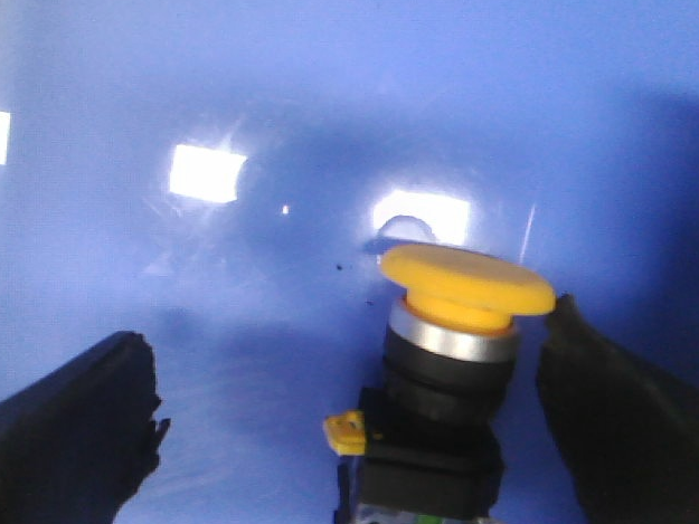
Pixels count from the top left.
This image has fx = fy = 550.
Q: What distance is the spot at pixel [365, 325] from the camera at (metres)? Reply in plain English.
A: Relative to the camera, the spot at pixel [365, 325] sits at a depth of 0.143 m.
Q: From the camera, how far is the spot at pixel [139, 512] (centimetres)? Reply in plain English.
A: The spot at pixel [139, 512] is at a depth of 14.7 cm.
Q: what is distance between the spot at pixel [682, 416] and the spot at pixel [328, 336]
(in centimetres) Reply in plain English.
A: The 3D distance between the spot at pixel [682, 416] and the spot at pixel [328, 336] comes to 8.7 cm.
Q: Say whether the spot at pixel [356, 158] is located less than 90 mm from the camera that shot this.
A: no
